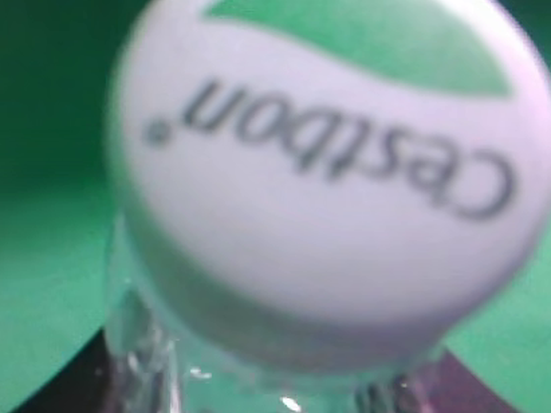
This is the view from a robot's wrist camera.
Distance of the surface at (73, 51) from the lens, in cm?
The depth is 51.9 centimetres.
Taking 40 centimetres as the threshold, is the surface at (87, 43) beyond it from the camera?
yes
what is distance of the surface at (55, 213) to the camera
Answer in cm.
The surface at (55, 213) sits about 44.7 centimetres away.
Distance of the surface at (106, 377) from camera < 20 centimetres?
yes
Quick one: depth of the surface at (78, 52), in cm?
Its depth is about 51.9 centimetres.
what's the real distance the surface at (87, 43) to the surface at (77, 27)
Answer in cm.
Around 2.0 centimetres, point to point.
